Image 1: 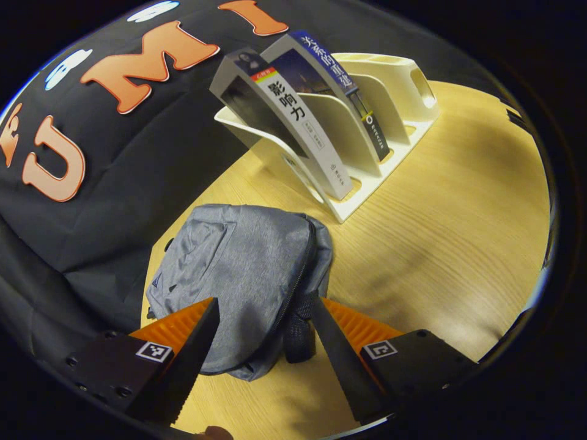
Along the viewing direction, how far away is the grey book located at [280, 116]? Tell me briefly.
Maybe 18.6 cm.

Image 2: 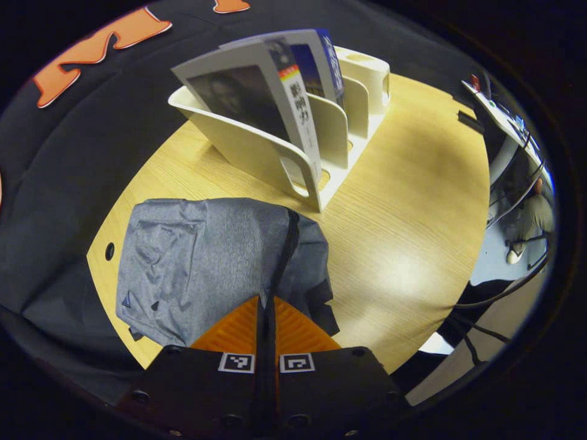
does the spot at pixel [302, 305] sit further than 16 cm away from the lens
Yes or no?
Yes.

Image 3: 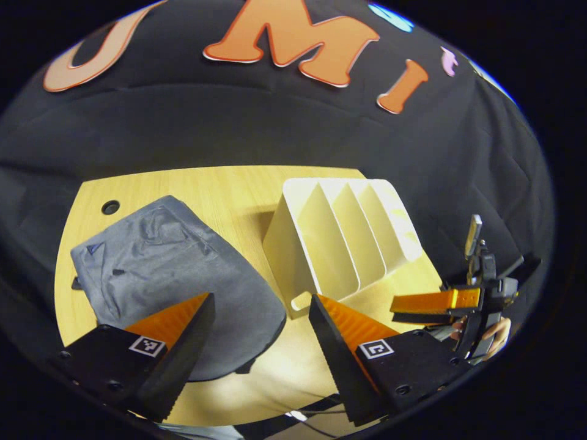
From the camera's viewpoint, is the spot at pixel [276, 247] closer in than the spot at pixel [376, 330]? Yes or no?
No.

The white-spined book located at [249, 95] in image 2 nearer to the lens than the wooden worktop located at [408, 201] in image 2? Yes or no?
Yes.

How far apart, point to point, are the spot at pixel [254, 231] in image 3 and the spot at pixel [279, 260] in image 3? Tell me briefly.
Estimated: 14.1 cm.

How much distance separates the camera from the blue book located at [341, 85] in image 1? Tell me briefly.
Somewhere near 18.9 cm.

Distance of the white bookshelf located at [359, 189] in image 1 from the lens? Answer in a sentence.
The white bookshelf located at [359, 189] in image 1 sits about 26.8 cm away.

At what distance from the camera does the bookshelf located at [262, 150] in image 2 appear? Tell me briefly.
Somewhere near 20.7 cm.

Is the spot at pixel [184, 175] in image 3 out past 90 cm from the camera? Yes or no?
No.

